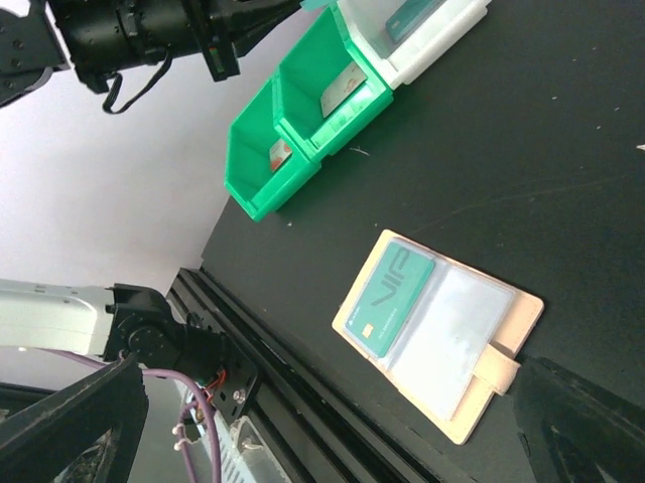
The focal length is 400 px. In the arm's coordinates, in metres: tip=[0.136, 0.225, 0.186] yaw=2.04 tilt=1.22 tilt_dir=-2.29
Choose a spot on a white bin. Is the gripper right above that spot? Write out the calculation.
White bin: at (399, 54)
Going straight down, the gripper lands at: (586, 451)
Offset right in the picture ≈ -0.035 m
Offset up in the picture ≈ 0.354 m
Picture right, in the arm's axes = (cos(yaw), sin(yaw)) = (cos(2.04), sin(2.04)) = (-0.452, 0.892)
Picture up, in the arm's axes = (-sin(yaw), cos(yaw)) = (-0.892, -0.452)
Move = offset right * picture right + offset up * picture up = -0.035 * (-0.452, 0.892) + 0.354 * (-0.892, -0.452) = (-0.300, -0.191) m
Goal = tip + move = (0.136, 0.225) + (-0.300, -0.191) = (-0.164, 0.034) m
Length of the move = sqrt((-0.300)^2 + (-0.191)^2) = 0.356 m
Lined up (within 0.02 m)? 0.356 >= 0.02, so no
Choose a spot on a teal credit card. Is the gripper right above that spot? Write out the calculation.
Teal credit card: at (397, 281)
Going straight down, the gripper lands at: (586, 451)
Offset right in the picture ≈ -0.095 m
Offset up in the picture ≈ 0.133 m
Picture right, in the arm's axes = (cos(yaw), sin(yaw)) = (cos(2.04), sin(2.04)) = (-0.452, 0.892)
Picture up, in the arm's axes = (-sin(yaw), cos(yaw)) = (-0.892, -0.452)
Move = offset right * picture right + offset up * picture up = -0.095 * (-0.452, 0.892) + 0.133 * (-0.892, -0.452) = (-0.076, -0.145) m
Goal = tip + move = (0.136, 0.225) + (-0.076, -0.145) = (0.060, 0.080) m
Length of the move = sqrt((-0.076)^2 + (-0.145)^2) = 0.164 m
Lined up (within 0.02 m)? 0.164 >= 0.02, so no
